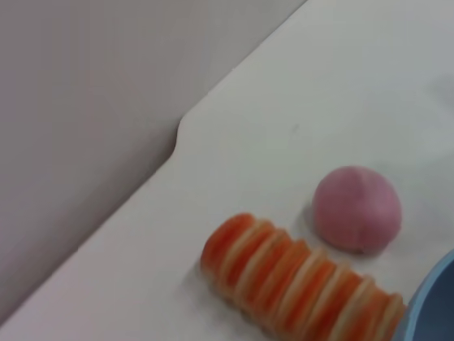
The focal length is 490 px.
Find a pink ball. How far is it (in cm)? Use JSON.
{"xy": [357, 209], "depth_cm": 33.9}
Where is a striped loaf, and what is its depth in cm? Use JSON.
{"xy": [300, 287], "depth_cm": 30.0}
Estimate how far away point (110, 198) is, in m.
0.420
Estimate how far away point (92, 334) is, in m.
0.322
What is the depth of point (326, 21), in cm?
59.5
